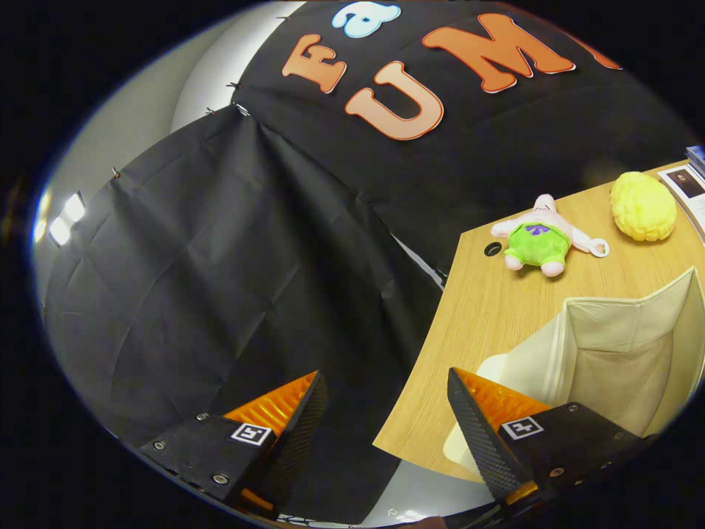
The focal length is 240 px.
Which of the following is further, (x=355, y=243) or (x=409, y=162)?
(x=355, y=243)

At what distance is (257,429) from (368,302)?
894mm

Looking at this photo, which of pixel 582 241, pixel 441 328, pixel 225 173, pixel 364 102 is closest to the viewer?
pixel 582 241

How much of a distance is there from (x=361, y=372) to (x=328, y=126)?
1080 millimetres

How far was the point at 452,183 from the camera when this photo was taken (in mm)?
729

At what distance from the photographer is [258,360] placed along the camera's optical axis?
675mm

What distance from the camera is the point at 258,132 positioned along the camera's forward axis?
0.843m

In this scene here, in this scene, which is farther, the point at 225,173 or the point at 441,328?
the point at 225,173

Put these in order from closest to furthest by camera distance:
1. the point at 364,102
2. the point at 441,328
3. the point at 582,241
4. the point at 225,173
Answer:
1. the point at 582,241
2. the point at 441,328
3. the point at 364,102
4. the point at 225,173

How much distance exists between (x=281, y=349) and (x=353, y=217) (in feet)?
1.994

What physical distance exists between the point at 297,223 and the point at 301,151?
1.245 feet

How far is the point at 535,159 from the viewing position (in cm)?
48.4

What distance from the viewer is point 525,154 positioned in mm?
497

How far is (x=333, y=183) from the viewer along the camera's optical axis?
2.985ft

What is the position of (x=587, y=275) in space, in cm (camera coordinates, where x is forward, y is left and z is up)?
(28.6, -43.3, -1.6)

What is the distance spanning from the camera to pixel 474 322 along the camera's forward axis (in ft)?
1.554

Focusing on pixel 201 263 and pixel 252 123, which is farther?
pixel 252 123

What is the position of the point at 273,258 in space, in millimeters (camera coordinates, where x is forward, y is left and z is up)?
(781, 266, 26)

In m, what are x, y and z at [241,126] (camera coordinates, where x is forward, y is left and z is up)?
(0.813, 0.519, 0.701)

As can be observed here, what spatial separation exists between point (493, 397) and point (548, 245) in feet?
1.312

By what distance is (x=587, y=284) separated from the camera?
275 millimetres

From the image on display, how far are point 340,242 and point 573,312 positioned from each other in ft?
2.665

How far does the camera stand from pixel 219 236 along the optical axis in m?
0.712
